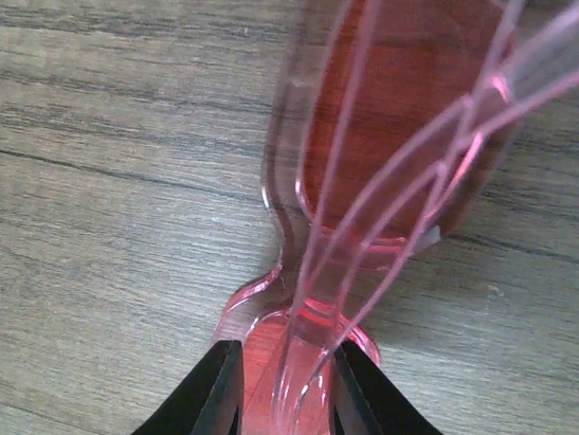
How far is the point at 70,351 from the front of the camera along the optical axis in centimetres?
12.8

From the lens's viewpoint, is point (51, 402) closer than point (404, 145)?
No

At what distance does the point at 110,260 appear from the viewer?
0.11 meters

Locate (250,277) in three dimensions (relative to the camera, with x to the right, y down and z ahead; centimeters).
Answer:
(-1.0, 1.5, 10.4)

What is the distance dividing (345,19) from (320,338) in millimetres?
73

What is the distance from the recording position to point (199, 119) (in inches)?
3.59

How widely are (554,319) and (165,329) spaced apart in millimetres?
98

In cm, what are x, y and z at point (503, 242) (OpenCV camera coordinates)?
(4.6, 0.5, 8.9)

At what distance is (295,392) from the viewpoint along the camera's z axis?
11.1 centimetres

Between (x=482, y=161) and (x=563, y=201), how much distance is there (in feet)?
0.06

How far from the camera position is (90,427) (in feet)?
0.46

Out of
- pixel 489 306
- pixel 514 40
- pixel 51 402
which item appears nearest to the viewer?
pixel 514 40

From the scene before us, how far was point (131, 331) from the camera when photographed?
0.12 metres

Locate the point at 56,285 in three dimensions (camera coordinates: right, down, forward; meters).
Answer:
(-0.068, 0.020, 0.119)

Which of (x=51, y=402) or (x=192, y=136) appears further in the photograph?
(x=51, y=402)

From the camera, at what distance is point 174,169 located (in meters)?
0.10

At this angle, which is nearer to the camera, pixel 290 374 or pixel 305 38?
pixel 305 38

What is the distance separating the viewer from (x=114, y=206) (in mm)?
104

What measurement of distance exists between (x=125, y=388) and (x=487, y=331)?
10.8cm

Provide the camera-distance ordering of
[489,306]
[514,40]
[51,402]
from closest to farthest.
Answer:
[514,40], [489,306], [51,402]

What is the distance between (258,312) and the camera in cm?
10.7

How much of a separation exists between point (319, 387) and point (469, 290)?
0.152 ft

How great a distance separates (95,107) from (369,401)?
0.09 meters
